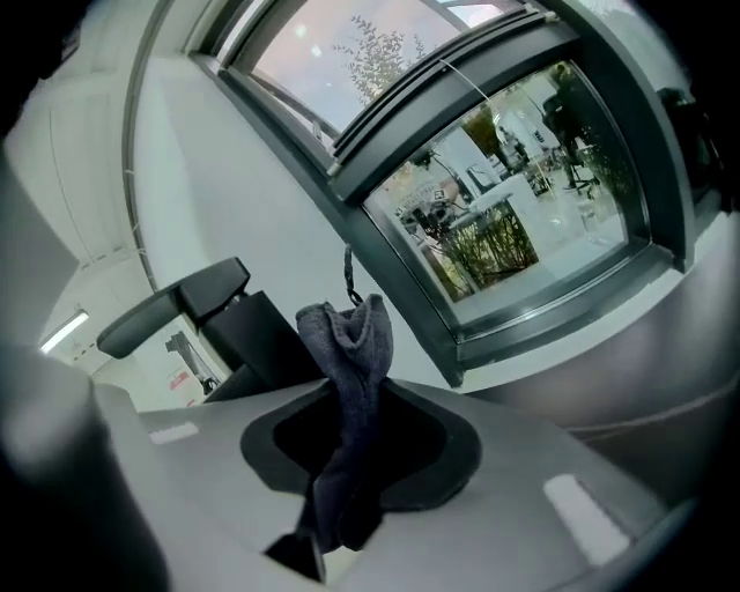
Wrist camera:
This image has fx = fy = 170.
How far from the camera would you say the spot at pixel <449, 411> is (cm)? Round it. Number only.
Answer:
6
Is the spot at pixel <488, 332> more distant from the camera than 110 centimeters?
Answer:
No.
How much distance separates the camera from the spot at pixel <237, 350> (cm)? Round it. Number only.
Answer:
7
